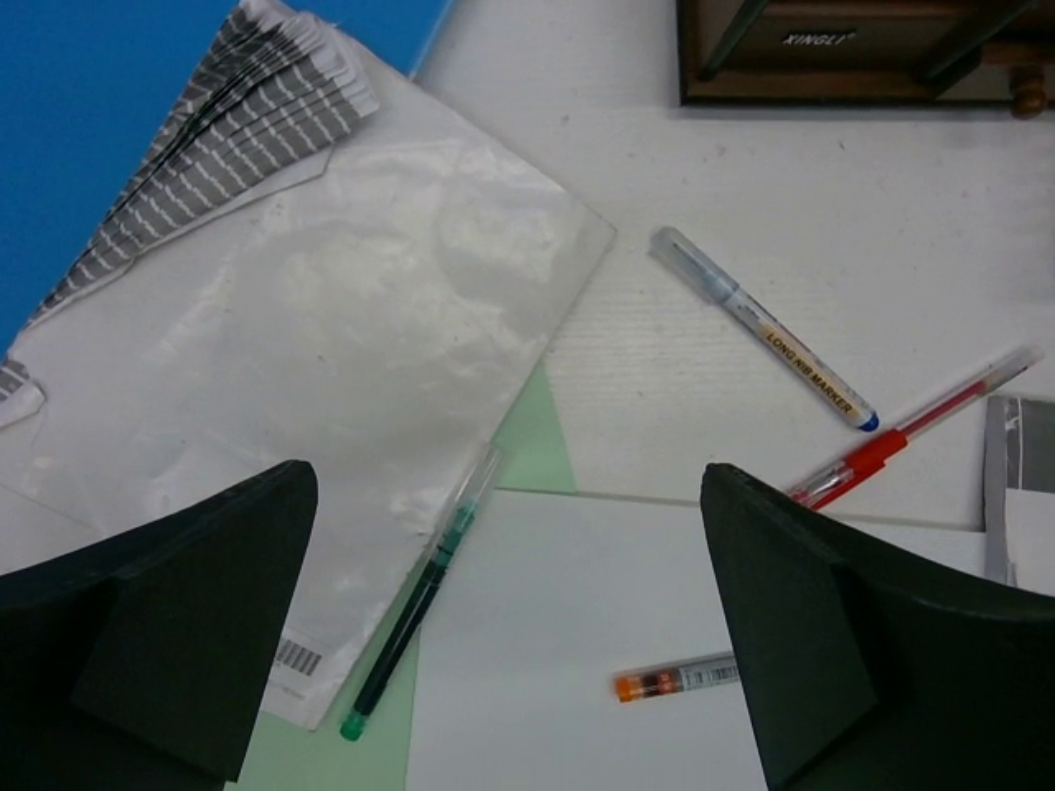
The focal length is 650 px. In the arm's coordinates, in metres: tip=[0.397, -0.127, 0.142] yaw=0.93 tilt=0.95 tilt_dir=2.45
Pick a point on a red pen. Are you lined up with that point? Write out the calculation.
Red pen: at (862, 462)
Going straight down, the gripper lands at: (496, 459)
Error right in the picture ≈ 0.169 m
Error up in the picture ≈ -0.002 m
Picture right, in the arm's axes = (cos(yaw), sin(yaw)) = (cos(0.93), sin(0.93)) = (0.598, 0.802)
Picture up, in the arm's axes = (-sin(yaw), cos(yaw)) = (-0.802, 0.598)
Move = error right × picture right + error up × picture up = 0.169 × (0.598, 0.802) + (-0.002) × (-0.802, 0.598) = (0.103, 0.134) m
Target = tip + move = (0.397, -0.127) + (0.103, 0.134) = (0.500, 0.007) m
Length of the move = √(0.103² + 0.134²) = 0.169 m
Lined up (within 0.02 m)? 0.169 ≥ 0.02, so no
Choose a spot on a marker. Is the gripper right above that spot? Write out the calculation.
Marker: at (671, 248)
Going straight down, the gripper lands at: (496, 459)
Error right in the picture ≈ 0.080 m
Error up in the picture ≈ 0.096 m
Picture right, in the arm's axes = (cos(yaw), sin(yaw)) = (cos(0.93), sin(0.93)) = (0.598, 0.802)
Picture up, in the arm's axes = (-sin(yaw), cos(yaw)) = (-0.802, 0.598)
Move = error right × picture right + error up × picture up = 0.080 × (0.598, 0.802) + 0.096 × (-0.802, 0.598) = (-0.029, 0.122) m
Target = tip + move = (0.397, -0.127) + (-0.029, 0.122) = (0.368, -0.005) m
Length of the move = √((-0.029)² + 0.122²) = 0.125 m
Lined up (within 0.02 m)? 0.125 ≥ 0.02, so no
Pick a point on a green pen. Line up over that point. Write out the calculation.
Green pen: at (482, 478)
Going straight down, the gripper lands at: (496, 459)
Error right in the picture ≈ -0.006 m
Error up in the picture ≈ -0.008 m
Picture right, in the arm's axes = (cos(yaw), sin(yaw)) = (cos(0.93), sin(0.93)) = (0.598, 0.802)
Picture up, in the arm's axes = (-sin(yaw), cos(yaw)) = (-0.802, 0.598)
Move = error right × picture right + error up × picture up = -0.006 × (0.598, 0.802) + (-0.008) × (-0.802, 0.598) = (0.003, -0.010) m
Target = tip + move = (0.397, -0.127) + (0.003, -0.010) = (0.400, -0.137) m
Length of the move = √(0.003² + (-0.010)²) = 0.010 m
Lined up before the move (within 0.02 m)? 0.010 < 0.02, so yes
